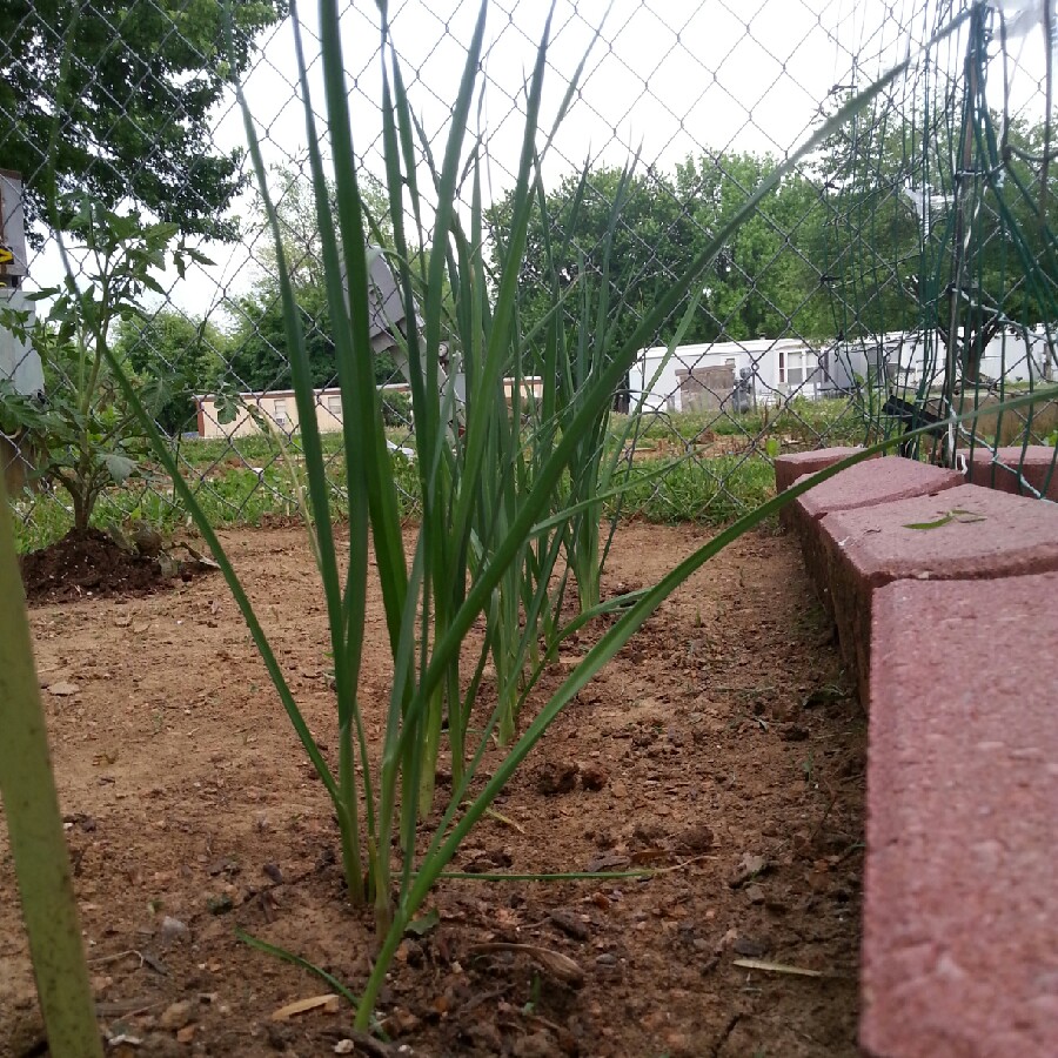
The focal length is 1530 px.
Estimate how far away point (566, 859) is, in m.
1.28
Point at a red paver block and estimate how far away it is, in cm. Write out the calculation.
Position in the image: (858, 496)
Edges: (802, 538), (957, 470)
Size in pixels = sqrt((957 - 802)**2 + (538 - 470)**2) = 169 px
Physical size ~ 20.0 cm
Depth = focal length * physical size / size in pixels = 1530 * 20.0 / 169 = 181.1 cm
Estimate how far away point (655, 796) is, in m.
1.36
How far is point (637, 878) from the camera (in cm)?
125.1
